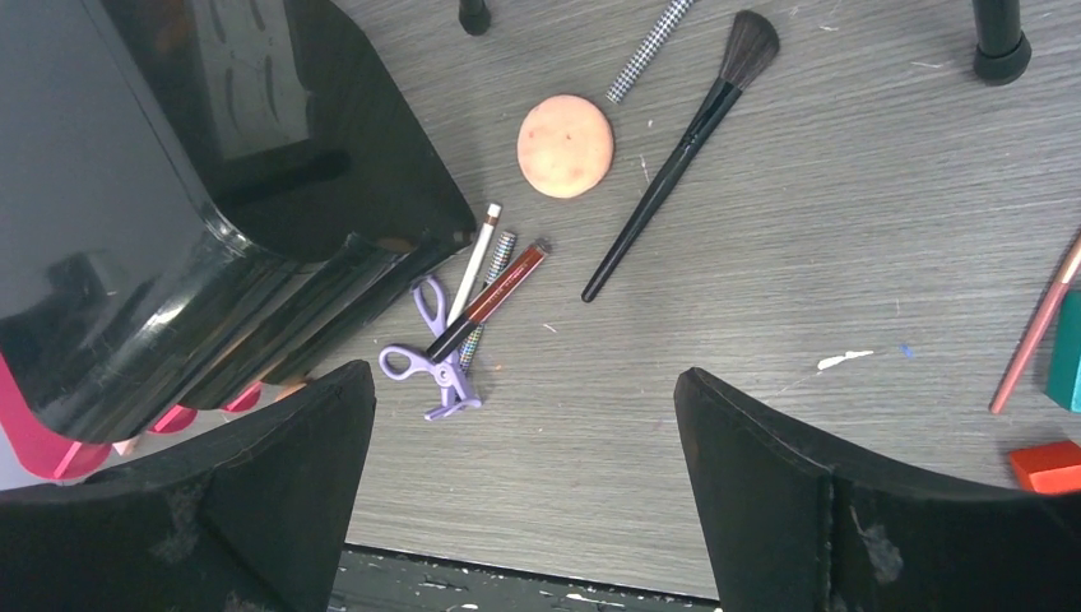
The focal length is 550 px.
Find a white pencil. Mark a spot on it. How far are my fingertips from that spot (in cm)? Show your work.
Where the fingertips would meet: at (522, 379), depth ~ 14.9 cm
White pencil: at (474, 264), depth ~ 36.5 cm
Ahead = object depth - fingertip depth = 36.5 - 14.9 = 21.6 cm
Right of the fingertips ~ -3.6 cm
Down from the fingertips ~ -5.0 cm
Straight-line distance = sqrt(ahead**2 + right**2 + down**2) = sqrt(21.6**2 + (-3.6)**2 + (-5.0)**2) = 22.5 cm
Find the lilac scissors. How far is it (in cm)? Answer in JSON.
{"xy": [459, 398], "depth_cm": 37.7}
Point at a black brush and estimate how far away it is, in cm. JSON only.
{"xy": [752, 47], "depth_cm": 27.4}
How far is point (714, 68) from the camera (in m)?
0.292
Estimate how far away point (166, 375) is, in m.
0.255
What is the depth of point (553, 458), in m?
0.370
